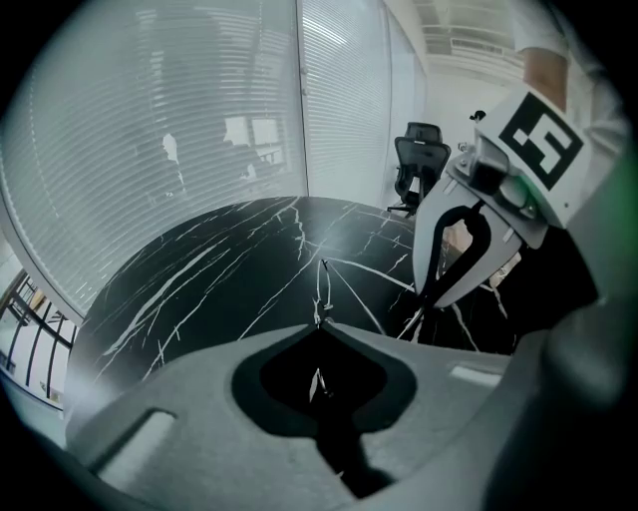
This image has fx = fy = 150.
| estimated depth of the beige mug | Beige mug not found |
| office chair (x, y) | [420, 160] |
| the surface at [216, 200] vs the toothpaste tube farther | Toothpaste tube not visible |
